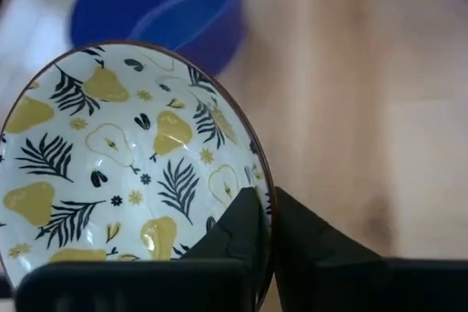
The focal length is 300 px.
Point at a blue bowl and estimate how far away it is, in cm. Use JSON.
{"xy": [183, 17], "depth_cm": 22.7}
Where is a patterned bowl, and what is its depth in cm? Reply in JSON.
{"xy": [130, 157], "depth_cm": 14.2}
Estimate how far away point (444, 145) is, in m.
0.136
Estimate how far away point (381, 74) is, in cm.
16.0
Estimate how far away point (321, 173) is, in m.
0.149
